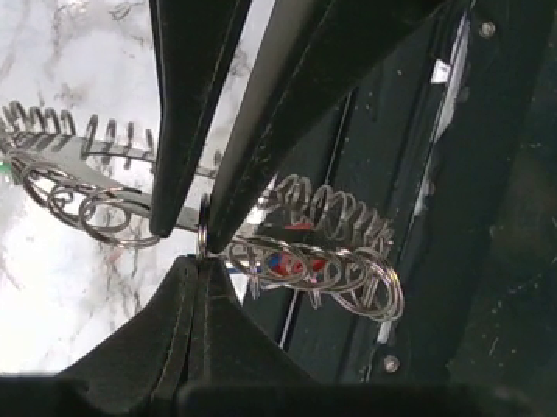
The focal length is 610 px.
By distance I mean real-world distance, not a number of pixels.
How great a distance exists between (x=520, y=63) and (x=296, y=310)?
230mm

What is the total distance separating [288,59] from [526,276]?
1.317 ft

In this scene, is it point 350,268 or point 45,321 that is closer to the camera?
point 350,268

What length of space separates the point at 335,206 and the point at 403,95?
0.260 meters

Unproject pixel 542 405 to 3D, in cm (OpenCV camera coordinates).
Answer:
(19.8, 14.8, 47.8)

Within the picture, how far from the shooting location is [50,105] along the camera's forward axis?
14.49 inches

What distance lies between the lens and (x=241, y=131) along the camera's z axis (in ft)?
0.417

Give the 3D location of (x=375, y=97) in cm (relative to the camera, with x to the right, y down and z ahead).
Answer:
(6.5, -7.5, 41.5)

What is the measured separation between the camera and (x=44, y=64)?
1.193 feet

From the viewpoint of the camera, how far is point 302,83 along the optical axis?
10.7 centimetres

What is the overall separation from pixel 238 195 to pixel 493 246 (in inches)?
14.14

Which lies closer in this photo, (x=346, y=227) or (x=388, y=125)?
(x=346, y=227)

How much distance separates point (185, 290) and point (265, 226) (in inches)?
2.13

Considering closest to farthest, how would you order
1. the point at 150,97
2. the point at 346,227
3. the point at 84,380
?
1. the point at 84,380
2. the point at 346,227
3. the point at 150,97

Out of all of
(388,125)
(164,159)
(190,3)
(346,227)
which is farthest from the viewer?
(388,125)

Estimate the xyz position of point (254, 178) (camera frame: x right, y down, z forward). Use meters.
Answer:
(-0.005, -0.006, 0.124)

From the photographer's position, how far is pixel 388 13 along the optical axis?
9.5 centimetres

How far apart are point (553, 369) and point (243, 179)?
428 mm

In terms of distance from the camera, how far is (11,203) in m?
0.372

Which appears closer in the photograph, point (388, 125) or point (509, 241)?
point (388, 125)

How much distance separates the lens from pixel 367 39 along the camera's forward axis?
0.327ft

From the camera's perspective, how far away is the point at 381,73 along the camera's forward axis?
0.413 metres

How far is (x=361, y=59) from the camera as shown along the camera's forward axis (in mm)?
103
